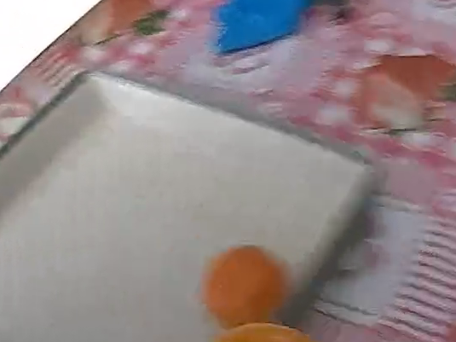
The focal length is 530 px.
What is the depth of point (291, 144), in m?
0.26
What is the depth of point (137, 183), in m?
0.30
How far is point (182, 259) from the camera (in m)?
0.26
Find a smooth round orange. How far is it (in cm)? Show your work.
Location: (243, 283)
Opposite edges: (202, 292), (285, 277)
Span in pixels = sqrt((285 - 202)^2 + (292 - 277)^2) = 84 px
Physical span: about 3.6 cm
Distance = focal length * physical span / span in pixels = 530 * 3.6 / 84 = 22.7 cm
